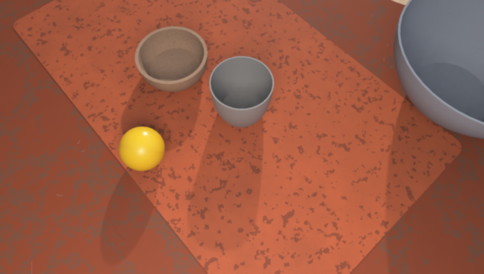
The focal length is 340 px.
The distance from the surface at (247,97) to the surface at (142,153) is 17 cm.
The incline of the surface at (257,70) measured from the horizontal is 87 deg.
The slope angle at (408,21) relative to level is 66 deg.
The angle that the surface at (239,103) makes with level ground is 0 deg.
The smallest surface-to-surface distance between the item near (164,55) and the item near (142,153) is 7 cm.
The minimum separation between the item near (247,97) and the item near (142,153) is 8 cm.
